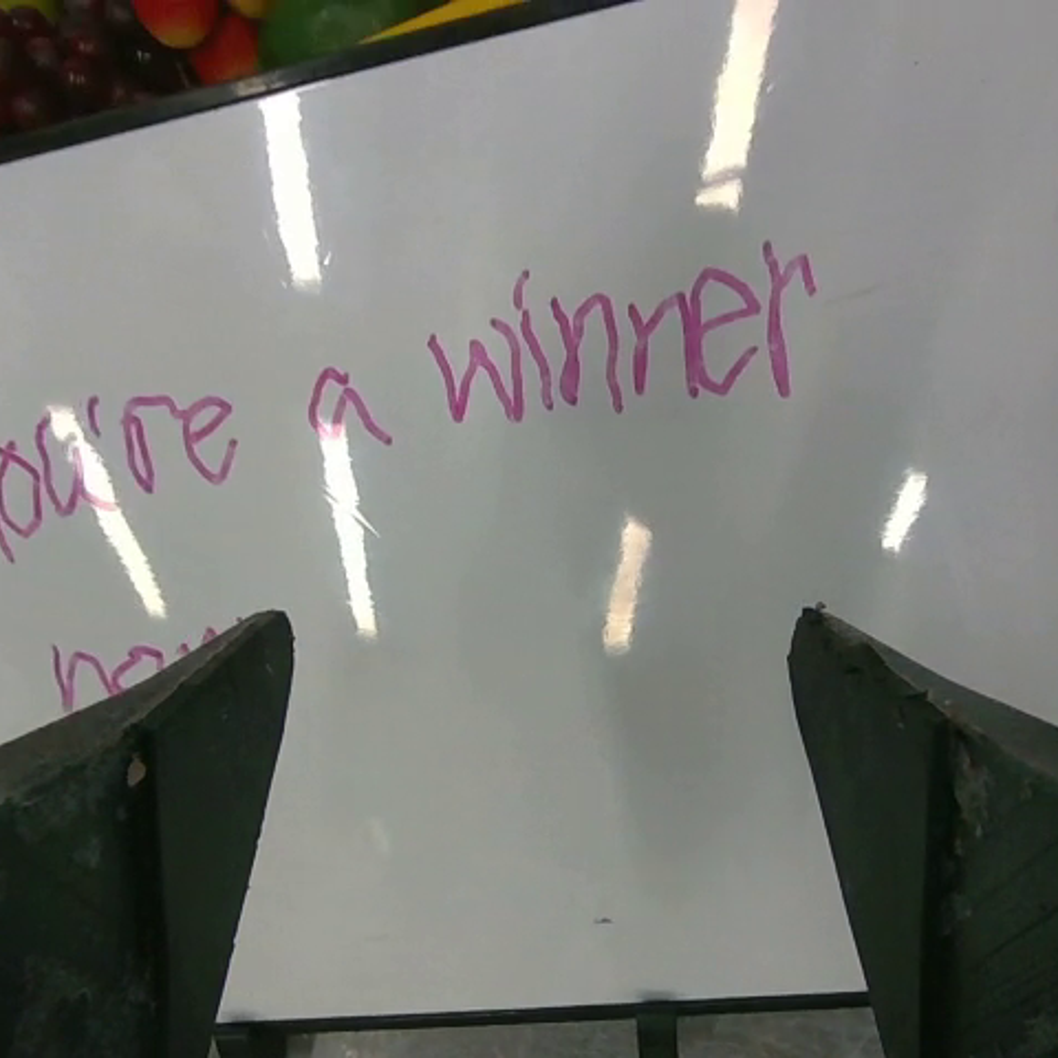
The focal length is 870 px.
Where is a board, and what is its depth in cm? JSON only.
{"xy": [545, 358], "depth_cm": 22.3}
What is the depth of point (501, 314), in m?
0.221
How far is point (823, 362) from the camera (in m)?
0.215
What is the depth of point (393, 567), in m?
0.247
